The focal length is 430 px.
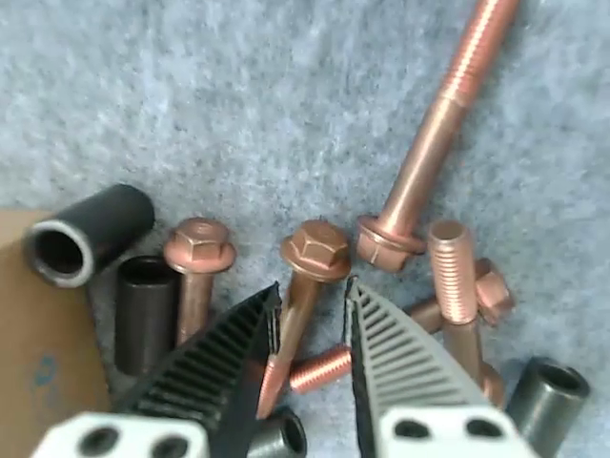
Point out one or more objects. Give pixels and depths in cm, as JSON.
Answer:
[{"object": "copper bolt", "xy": [315, 252], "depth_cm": 11.3}]

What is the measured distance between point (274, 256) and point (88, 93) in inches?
2.72

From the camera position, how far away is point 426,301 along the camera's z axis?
13.0 centimetres

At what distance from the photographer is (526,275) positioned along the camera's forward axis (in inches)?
5.05

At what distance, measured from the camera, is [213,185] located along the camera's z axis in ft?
0.412

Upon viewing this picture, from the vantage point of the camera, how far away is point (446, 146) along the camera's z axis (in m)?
0.109

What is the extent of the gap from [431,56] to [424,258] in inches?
2.20

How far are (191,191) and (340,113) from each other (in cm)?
4.9

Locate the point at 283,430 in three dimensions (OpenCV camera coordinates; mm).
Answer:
(-7, 67, 145)

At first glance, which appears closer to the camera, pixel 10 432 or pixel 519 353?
pixel 10 432

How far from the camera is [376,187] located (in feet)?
0.400

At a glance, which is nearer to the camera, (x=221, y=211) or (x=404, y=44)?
(x=404, y=44)

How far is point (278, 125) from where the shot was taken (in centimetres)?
11.7

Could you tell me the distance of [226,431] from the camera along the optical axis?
83 millimetres

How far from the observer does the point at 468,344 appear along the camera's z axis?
11.7 cm

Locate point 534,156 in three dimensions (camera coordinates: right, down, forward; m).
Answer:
(0.062, -0.020, 0.116)

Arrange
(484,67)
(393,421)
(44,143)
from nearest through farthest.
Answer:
(393,421)
(484,67)
(44,143)

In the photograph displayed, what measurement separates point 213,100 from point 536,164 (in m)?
0.089
